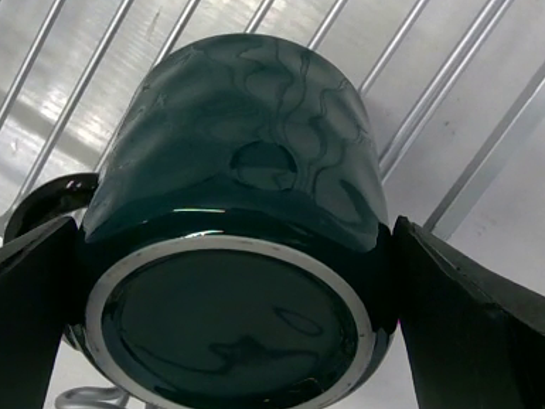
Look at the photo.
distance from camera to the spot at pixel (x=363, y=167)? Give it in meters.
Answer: 0.143 m.
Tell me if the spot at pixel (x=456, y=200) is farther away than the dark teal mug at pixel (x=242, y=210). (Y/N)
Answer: Y.
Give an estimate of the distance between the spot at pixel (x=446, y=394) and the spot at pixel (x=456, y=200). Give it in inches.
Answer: 2.9 in.
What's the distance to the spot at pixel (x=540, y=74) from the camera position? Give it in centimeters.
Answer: 16.2 cm.
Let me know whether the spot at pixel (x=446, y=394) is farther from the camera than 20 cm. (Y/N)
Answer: N.
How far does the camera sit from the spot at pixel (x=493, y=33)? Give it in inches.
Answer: 9.6 in.
